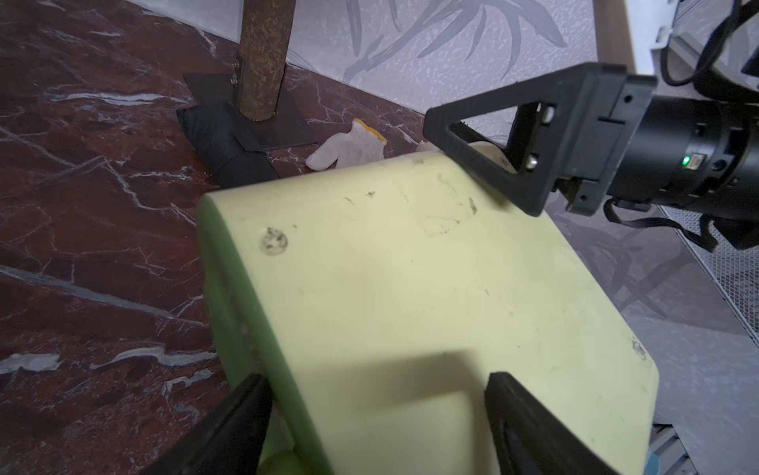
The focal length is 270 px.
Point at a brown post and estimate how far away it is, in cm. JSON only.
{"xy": [267, 15], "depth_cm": 28.8}
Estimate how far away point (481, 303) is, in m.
0.12
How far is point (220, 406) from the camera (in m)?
0.08
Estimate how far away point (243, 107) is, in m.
0.38
